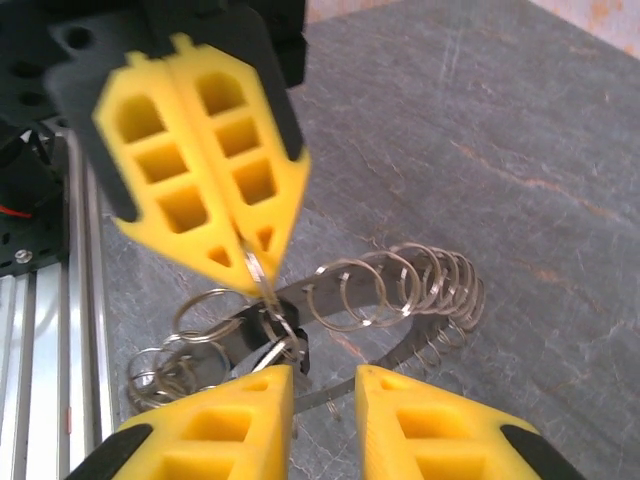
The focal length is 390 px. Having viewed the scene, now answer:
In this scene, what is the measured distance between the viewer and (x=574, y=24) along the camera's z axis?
1.934ft

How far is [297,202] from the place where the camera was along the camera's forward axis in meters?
0.105

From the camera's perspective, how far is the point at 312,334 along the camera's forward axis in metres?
0.315

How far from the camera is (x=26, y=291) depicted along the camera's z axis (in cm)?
35.8

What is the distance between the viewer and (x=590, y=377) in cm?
28.1

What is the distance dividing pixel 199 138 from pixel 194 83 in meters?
0.013

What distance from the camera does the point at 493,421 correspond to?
0.065m

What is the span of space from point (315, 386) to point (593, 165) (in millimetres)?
364

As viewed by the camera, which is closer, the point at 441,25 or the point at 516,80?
the point at 516,80

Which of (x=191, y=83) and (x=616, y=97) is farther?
(x=616, y=97)

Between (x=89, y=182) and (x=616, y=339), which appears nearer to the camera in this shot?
(x=616, y=339)

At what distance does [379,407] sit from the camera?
0.229 feet

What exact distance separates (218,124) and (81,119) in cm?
3.1

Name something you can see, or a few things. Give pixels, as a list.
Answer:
- keyring (400,290)

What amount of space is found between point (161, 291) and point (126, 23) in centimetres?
29.0

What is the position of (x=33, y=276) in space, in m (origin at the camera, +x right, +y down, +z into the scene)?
(-0.278, 0.038, 0.370)

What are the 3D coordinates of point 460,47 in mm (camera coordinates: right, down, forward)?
(200, -277, 569)

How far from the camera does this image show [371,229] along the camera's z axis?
37.6 cm
